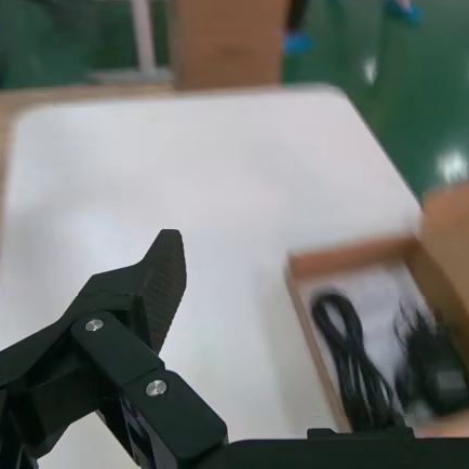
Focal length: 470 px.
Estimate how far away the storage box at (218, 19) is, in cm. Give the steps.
True size: about 27.1 cm
Edges: (171, 19), (284, 19)
Apparent size = 284 - 171 = 113 px
Depth = focal length * true size / apparent size = 470 * 27.1 / 113 = 112.7 cm
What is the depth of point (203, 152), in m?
0.725
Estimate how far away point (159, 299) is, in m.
0.125
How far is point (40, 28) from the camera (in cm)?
225.9
